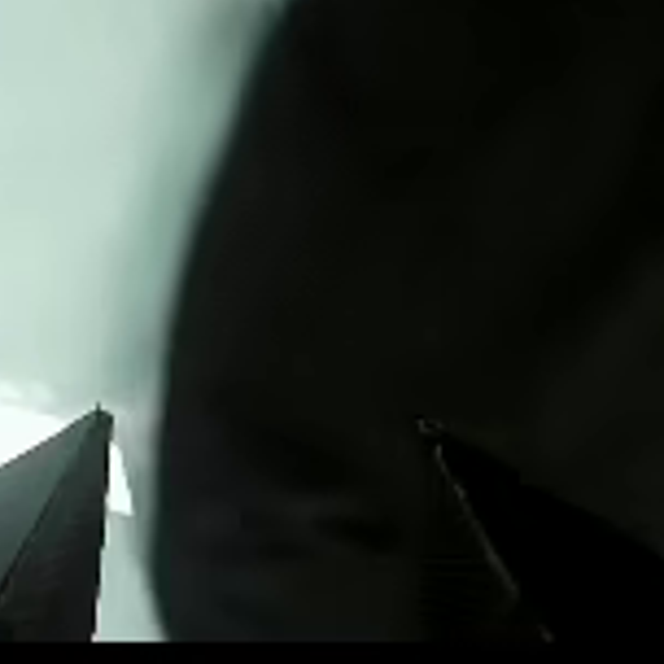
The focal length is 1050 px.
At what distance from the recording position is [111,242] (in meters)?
0.228

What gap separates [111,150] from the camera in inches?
8.51

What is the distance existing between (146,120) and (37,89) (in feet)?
0.079

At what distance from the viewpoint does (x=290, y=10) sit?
217mm

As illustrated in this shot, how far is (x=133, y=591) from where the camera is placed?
0.288 metres

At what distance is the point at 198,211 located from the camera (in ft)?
0.766

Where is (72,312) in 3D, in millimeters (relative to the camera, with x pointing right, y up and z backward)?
(-58, 4, -233)

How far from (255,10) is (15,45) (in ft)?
0.163

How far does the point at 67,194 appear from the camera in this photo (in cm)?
21.7

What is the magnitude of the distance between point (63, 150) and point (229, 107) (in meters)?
0.037

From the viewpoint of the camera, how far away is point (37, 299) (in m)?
0.228

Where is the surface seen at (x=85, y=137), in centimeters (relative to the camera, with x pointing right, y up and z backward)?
(-5.1, 4.0, -21.2)

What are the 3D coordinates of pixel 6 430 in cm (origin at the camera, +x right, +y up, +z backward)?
(-7.6, -2.3, -24.3)

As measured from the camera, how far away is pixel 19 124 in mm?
204

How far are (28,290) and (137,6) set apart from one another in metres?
0.066

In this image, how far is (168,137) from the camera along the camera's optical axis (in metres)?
0.220
